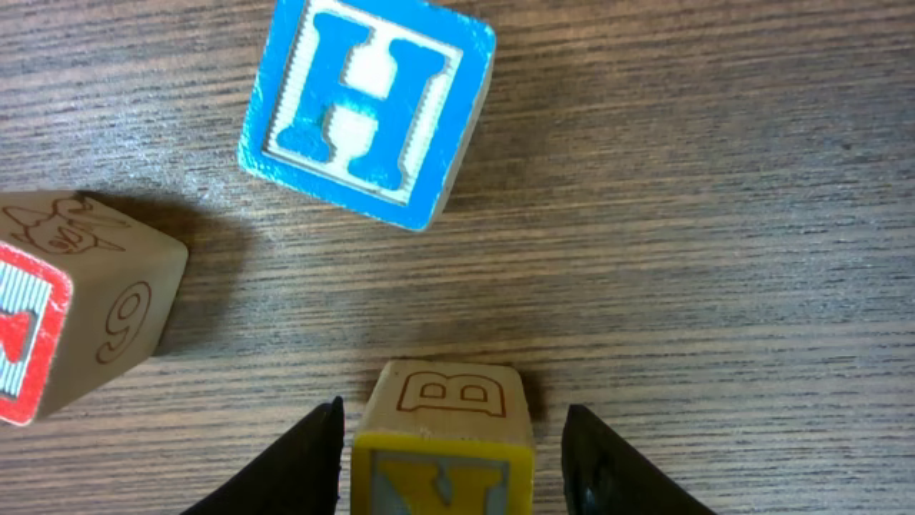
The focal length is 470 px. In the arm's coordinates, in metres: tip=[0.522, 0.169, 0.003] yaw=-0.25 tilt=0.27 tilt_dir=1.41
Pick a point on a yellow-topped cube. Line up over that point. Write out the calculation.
Yellow-topped cube: pixel (445, 435)
Where the gripper would land: (452, 426)
Gap right in the image ≈ 0.000 m
Gap up in the image ≈ 0.007 m
Image right, in the arm's axes = (cos(yaw), sin(yaw)) = (cos(-0.25), sin(-0.25)) = (0.969, -0.247)
Image up, in the arm's axes = (-sin(yaw), cos(yaw)) = (0.247, 0.969)
Move = gap right × image right + gap up × image up = 0.000 × (0.969, -0.247) + 0.007 × (0.247, 0.969) = (0.002, 0.007) m
Goal = tip + move = (0.522, 0.169) + (0.002, 0.007) = (0.524, 0.176) m
Length of the move = √(0.002² + 0.007²) = 0.007 m
Lined up to begin with (within 0.02 m)? 0.007 < 0.02, so yes
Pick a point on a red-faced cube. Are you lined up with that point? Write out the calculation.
Red-faced cube: pixel (57, 306)
Where the gripper would land: (452, 426)
Gap right in the image ≈ -0.064 m
Gap up in the image ≈ 0.029 m
Image right, in the arm's axes = (cos(yaw), sin(yaw)) = (cos(-0.25), sin(-0.25)) = (0.969, -0.247)
Image up, in the arm's axes = (-sin(yaw), cos(yaw)) = (0.247, 0.969)
Move = gap right × image right + gap up × image up = -0.064 × (0.969, -0.247) + 0.029 × (0.247, 0.969) = (-0.055, 0.044) m
Goal = tip + move = (0.522, 0.169) + (-0.055, 0.044) = (0.467, 0.213) m
Length of the move = √((-0.055)² + 0.044²) = 0.070 m
Lined up (within 0.02 m)? 0.070 ≥ 0.02, so no
